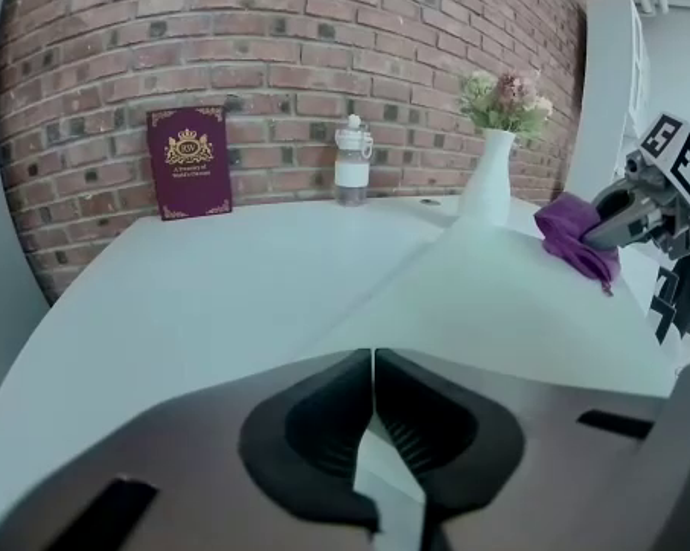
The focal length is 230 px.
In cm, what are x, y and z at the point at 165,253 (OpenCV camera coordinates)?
(-28.5, -2.5, 32.1)

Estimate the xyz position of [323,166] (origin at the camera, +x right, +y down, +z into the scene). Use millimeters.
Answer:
(-57, -267, 527)

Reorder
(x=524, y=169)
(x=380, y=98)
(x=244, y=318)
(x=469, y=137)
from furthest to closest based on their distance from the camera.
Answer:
1. (x=524, y=169)
2. (x=469, y=137)
3. (x=380, y=98)
4. (x=244, y=318)

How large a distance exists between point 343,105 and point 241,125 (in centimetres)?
24.1

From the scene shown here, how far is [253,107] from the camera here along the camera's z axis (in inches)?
15.77

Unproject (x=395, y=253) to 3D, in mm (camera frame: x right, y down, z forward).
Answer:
(76, -33, 341)

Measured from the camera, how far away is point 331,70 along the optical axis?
399 mm

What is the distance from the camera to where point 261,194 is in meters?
0.514

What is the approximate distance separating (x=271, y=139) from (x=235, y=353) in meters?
0.459

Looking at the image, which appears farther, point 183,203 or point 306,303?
point 183,203

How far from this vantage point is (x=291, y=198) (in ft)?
1.792

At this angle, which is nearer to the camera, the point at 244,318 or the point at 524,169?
the point at 244,318

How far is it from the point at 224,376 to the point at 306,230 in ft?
0.929

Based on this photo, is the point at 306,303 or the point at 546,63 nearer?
the point at 306,303

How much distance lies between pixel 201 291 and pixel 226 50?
477 millimetres

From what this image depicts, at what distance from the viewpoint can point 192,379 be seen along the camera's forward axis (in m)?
0.165

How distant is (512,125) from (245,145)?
0.542m

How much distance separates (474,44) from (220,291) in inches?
35.88

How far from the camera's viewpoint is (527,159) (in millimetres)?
751

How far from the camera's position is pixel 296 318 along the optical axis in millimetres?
228

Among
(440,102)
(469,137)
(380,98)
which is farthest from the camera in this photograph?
(469,137)

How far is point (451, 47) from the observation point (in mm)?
419

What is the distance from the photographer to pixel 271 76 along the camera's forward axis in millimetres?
373
